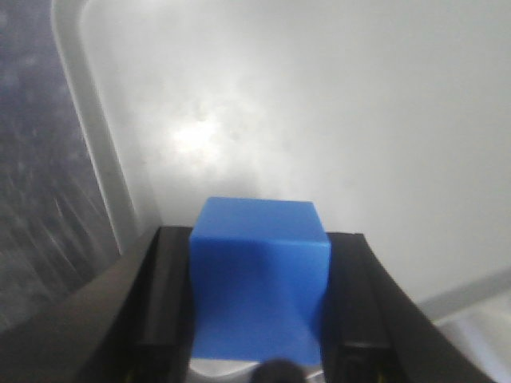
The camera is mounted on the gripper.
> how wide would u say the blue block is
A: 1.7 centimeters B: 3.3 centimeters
B: 3.3 centimeters
